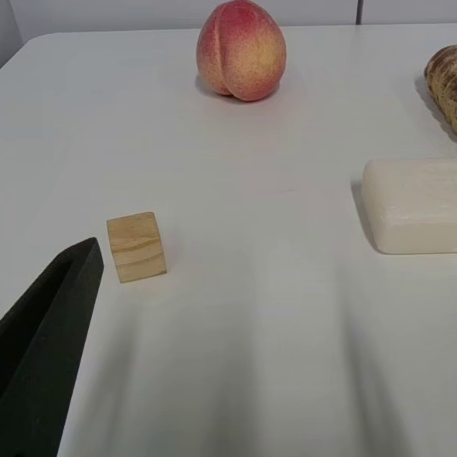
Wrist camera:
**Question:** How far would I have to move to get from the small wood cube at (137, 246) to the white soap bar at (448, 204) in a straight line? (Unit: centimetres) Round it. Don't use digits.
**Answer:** Sixteen centimetres.

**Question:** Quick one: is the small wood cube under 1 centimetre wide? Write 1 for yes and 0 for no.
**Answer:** 0

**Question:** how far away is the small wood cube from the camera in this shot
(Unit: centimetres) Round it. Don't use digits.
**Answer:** Twenty-five centimetres.

